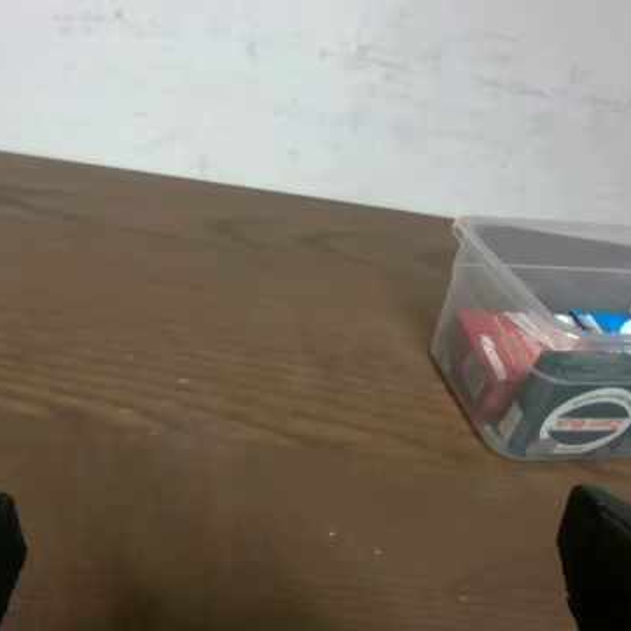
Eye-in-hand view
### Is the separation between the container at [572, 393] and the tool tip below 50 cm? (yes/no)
Yes.

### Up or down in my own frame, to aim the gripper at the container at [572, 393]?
Down.

